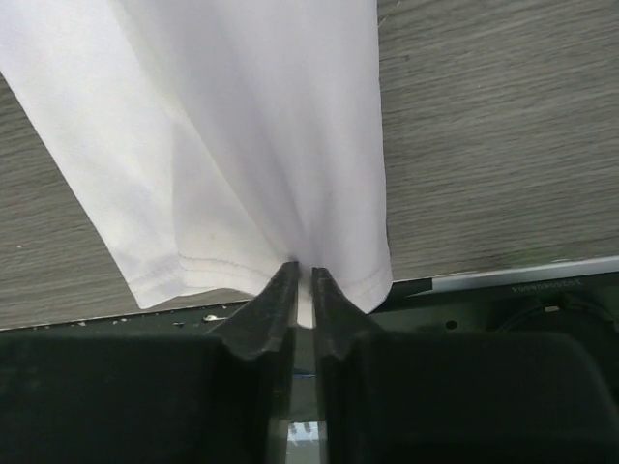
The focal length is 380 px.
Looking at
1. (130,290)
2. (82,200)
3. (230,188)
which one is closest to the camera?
(230,188)

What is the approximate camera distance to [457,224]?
0.19 meters

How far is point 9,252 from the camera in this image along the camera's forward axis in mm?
224

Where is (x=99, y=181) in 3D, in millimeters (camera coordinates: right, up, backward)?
(-110, 26, -195)

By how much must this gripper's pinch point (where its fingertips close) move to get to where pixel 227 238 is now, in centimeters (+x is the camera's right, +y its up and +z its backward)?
(-3.9, 1.5, -3.9)

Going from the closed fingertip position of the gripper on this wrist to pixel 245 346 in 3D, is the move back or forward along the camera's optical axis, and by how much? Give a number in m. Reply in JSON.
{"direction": "back", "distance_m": 0.077}

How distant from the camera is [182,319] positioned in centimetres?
23.6

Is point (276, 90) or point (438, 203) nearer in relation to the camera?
point (276, 90)

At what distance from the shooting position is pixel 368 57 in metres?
0.16

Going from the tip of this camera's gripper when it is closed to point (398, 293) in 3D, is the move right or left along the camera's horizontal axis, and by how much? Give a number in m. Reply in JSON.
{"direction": "right", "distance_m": 0.052}

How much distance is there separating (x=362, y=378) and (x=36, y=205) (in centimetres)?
23.5

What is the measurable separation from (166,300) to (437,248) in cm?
15.1

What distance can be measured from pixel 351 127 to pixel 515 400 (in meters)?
0.14

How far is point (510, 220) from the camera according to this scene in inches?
7.36

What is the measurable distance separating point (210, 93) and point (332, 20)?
0.06 meters

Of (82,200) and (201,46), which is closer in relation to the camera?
(201,46)

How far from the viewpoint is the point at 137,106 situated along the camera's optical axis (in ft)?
0.58

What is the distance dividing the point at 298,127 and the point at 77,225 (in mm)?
141

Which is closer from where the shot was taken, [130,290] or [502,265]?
[502,265]

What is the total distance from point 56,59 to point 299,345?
0.19 metres

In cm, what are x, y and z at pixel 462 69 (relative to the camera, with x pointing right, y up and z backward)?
(6.4, 6.9, -15.9)

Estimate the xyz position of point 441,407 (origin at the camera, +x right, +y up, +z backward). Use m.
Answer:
(0.011, -0.014, -0.031)

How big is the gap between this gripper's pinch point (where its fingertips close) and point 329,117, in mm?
68

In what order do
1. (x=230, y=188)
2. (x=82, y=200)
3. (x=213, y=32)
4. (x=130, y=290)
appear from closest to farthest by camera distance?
(x=213, y=32), (x=230, y=188), (x=82, y=200), (x=130, y=290)

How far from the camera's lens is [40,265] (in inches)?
8.91

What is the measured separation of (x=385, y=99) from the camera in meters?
0.17

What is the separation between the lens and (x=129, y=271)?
21.1cm
